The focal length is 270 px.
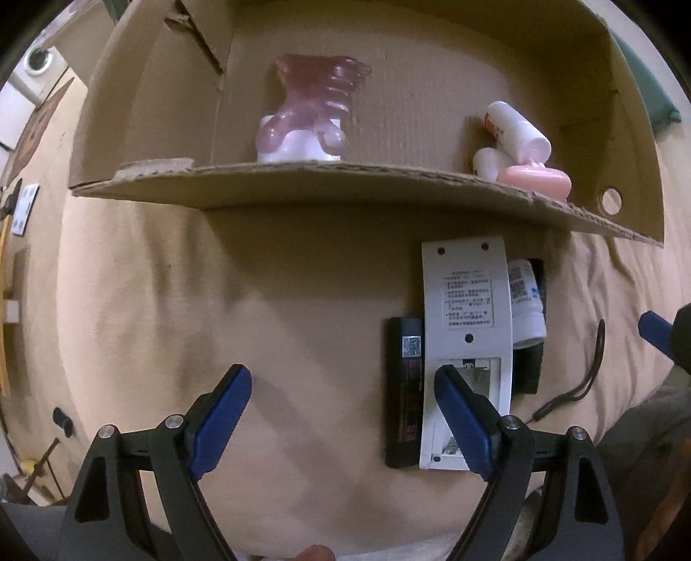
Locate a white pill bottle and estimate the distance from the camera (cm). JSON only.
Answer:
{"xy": [525, 302], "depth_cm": 11.8}

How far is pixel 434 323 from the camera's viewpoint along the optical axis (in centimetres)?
12.1

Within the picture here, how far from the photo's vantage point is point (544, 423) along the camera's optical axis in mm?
136

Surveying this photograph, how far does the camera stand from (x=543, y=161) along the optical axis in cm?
10.9

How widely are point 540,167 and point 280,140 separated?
13.8cm

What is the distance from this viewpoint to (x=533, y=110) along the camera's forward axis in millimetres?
138

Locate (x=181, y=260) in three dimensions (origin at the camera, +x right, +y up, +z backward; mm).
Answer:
(-87, 18, -124)

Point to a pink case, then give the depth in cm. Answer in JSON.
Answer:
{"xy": [536, 181], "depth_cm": 10.5}

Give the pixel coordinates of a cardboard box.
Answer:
(346, 190)

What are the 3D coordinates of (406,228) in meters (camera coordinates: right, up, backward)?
(0.035, 0.036, -0.139)

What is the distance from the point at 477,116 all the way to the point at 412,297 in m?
0.138

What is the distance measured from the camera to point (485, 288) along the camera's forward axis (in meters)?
0.116

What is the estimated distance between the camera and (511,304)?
12.0cm

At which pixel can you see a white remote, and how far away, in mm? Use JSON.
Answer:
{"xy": [467, 328], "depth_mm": 115}

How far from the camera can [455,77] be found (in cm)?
13.0

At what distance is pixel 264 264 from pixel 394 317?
0.231 ft

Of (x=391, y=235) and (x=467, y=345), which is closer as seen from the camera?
(x=467, y=345)

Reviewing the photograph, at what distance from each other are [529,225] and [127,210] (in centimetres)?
27.0

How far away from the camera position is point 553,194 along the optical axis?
0.108 m

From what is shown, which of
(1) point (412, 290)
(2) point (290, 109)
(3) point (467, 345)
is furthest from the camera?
(1) point (412, 290)

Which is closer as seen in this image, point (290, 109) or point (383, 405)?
point (290, 109)

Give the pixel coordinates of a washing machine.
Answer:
[43, 69]
